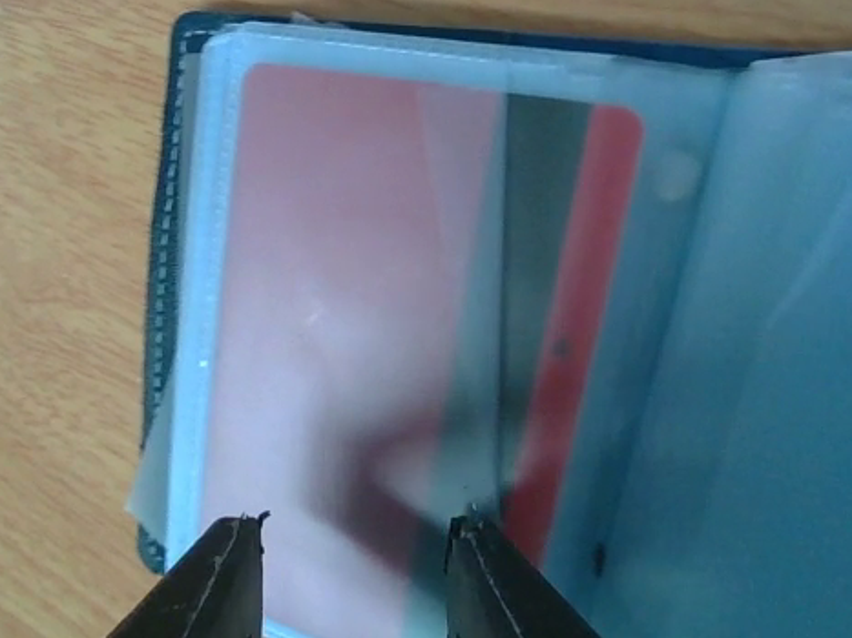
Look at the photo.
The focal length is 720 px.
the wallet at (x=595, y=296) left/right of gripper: right
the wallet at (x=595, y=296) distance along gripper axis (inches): 0.2
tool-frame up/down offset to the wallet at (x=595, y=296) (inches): 1.4 up
